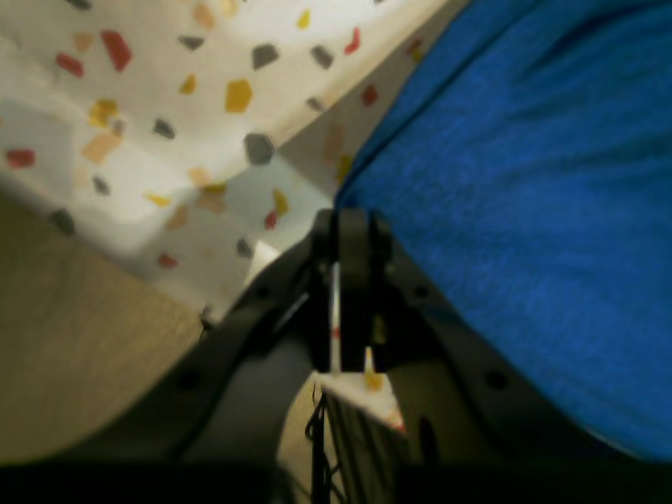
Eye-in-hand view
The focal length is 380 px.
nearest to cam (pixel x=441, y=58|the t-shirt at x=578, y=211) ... Pixel x=441, y=58
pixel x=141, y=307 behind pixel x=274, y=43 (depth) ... 81.1 cm
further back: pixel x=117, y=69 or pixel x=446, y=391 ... Pixel x=117, y=69
